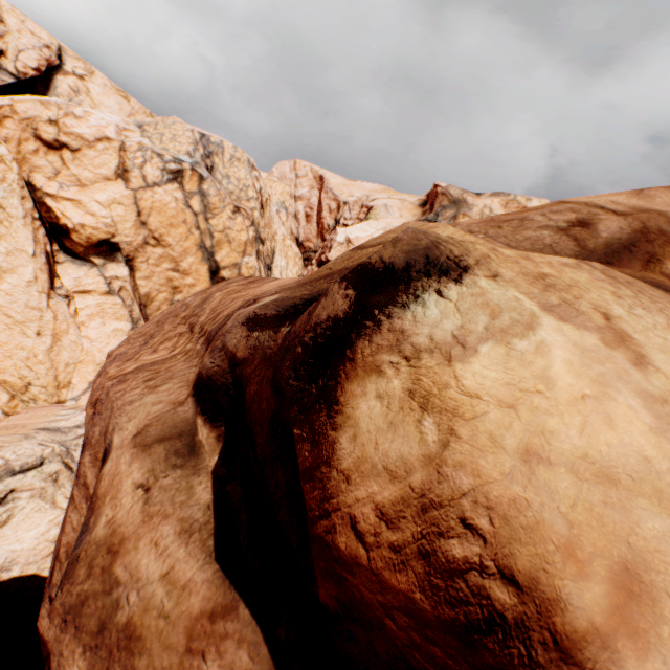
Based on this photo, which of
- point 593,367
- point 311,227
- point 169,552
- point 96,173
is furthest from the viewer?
point 311,227

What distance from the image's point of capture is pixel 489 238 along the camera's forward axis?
14.6ft

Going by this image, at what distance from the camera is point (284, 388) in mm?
2221

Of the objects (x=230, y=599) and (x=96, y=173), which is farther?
(x=96, y=173)

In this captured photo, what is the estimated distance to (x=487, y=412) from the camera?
1278 millimetres

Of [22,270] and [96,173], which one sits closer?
[22,270]

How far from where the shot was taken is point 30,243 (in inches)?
756

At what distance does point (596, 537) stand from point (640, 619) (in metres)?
0.18

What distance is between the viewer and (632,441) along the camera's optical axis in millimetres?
1104

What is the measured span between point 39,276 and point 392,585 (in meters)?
25.1

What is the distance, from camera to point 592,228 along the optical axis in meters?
4.23

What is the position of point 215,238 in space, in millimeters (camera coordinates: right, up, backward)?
(-10091, 8152, -28203)

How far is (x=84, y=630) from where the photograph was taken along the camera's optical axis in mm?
2943

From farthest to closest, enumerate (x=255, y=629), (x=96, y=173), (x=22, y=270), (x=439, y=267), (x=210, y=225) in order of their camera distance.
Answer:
1. (x=210, y=225)
2. (x=96, y=173)
3. (x=22, y=270)
4. (x=255, y=629)
5. (x=439, y=267)

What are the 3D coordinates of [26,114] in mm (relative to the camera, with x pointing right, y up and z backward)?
(-18320, 13095, -19906)

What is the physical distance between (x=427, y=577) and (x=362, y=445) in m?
0.51

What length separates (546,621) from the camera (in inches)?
33.4

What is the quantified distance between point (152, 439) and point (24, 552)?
1371cm

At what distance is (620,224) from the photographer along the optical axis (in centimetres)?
416

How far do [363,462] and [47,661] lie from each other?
325 inches

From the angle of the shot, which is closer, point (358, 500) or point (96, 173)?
point (358, 500)

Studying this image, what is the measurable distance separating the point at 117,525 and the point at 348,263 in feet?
12.2

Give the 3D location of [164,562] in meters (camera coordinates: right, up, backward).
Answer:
(-1.57, -2.10, -3.09)
